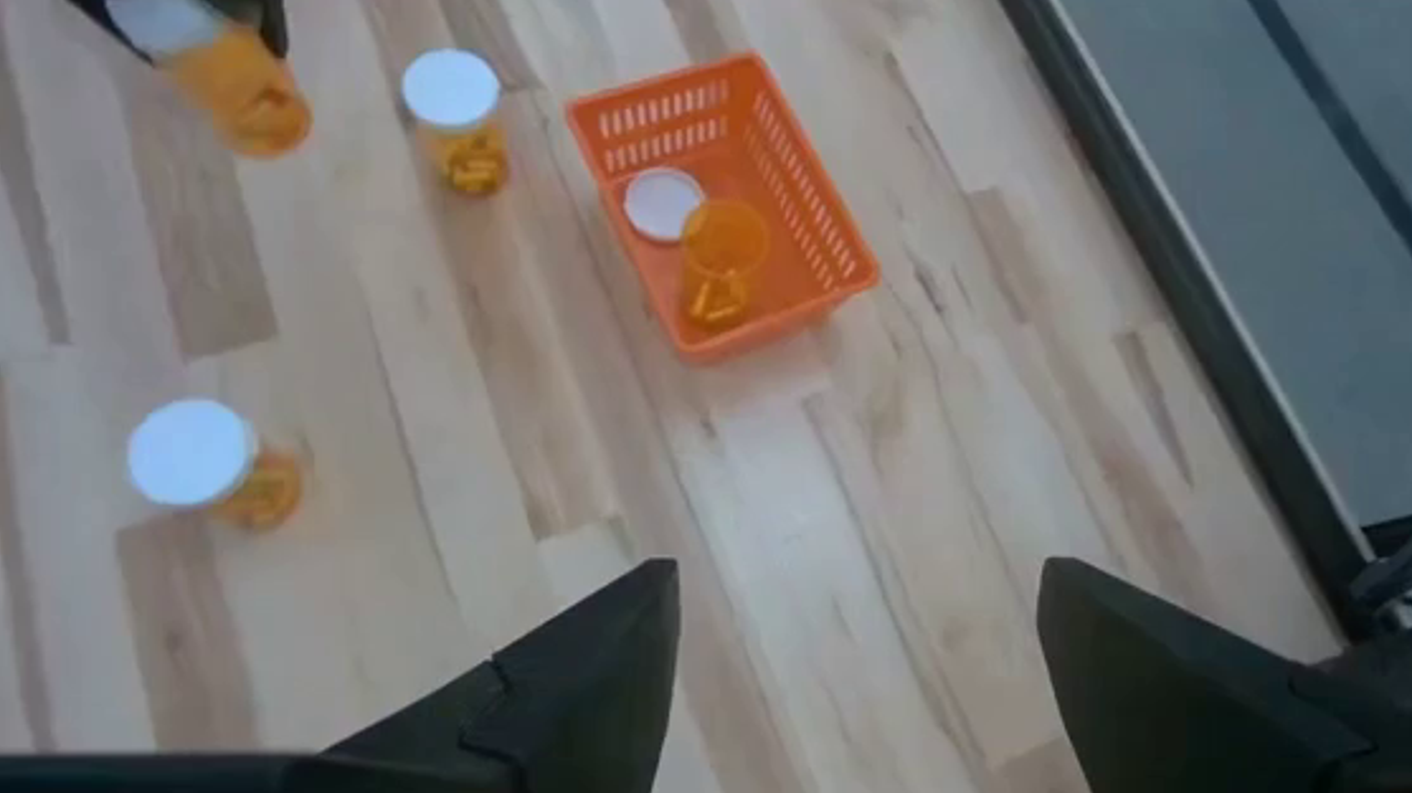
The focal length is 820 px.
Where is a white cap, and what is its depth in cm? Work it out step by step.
Pixel: (191, 444)
Endpoints: (192, 401), (192, 505)
Apparent size = 505 − 401 = 104 px
Actual size ≈ 4.4 cm
Depth = focal length × actual size ÷ apparent size = 820 × 4.4 ÷ 104 = 34.7 cm
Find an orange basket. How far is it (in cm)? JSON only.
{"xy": [706, 122], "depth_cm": 46.8}
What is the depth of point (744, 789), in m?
0.39
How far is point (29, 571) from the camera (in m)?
0.36
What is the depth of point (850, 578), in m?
0.42
